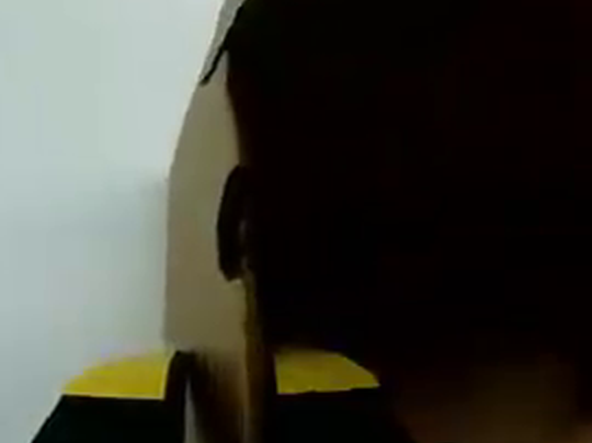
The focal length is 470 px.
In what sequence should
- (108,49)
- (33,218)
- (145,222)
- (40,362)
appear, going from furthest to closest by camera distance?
(108,49)
(145,222)
(33,218)
(40,362)

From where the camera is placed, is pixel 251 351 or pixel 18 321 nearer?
pixel 251 351

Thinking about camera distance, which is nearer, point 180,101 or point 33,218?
point 33,218

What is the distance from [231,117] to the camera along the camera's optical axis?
124 millimetres

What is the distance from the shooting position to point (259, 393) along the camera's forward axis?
0.089m

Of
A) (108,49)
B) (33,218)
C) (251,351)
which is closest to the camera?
(251,351)

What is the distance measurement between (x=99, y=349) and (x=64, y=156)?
0.287 ft

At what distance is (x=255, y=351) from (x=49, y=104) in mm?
168

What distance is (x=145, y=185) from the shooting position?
195 millimetres

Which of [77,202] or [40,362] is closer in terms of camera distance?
[40,362]

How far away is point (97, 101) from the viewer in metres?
0.206

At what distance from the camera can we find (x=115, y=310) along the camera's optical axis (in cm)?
16.3

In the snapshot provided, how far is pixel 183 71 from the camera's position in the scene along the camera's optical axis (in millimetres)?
241

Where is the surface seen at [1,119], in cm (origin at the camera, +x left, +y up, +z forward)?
(13.4, 4.4, 17.8)

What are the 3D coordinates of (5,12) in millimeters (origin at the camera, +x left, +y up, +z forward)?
(164, 117, 209)

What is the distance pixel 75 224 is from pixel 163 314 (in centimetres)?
5.1

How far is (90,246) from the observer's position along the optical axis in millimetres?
171

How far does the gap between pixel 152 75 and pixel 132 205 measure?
82 mm

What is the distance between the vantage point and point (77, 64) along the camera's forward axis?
213 millimetres

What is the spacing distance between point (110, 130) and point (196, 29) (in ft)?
0.333

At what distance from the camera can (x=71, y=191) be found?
178 millimetres

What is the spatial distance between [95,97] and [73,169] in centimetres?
4.5

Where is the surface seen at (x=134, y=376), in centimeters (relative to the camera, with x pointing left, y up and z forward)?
(3.4, -3.6, 9.6)
